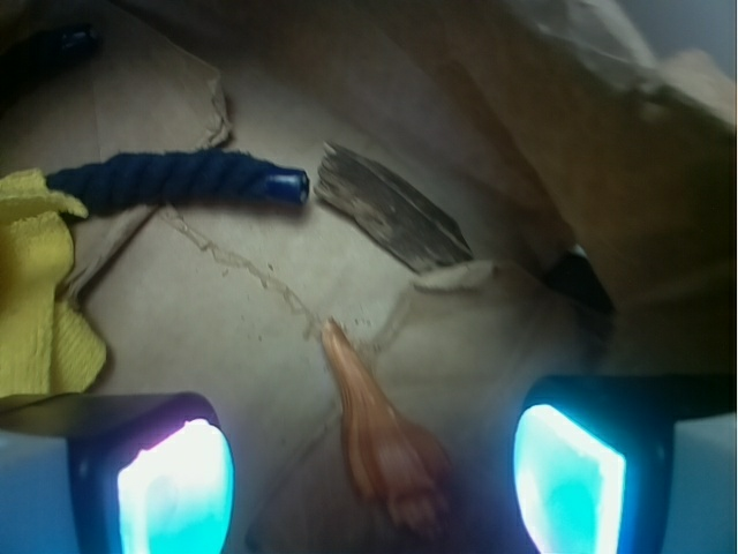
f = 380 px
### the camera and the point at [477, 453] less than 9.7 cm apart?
no

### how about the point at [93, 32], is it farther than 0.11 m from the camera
yes

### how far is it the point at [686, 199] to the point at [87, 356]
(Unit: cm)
16.8 cm

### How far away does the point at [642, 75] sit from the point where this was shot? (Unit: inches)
2.5 in

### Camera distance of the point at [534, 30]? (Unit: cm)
7.9 cm

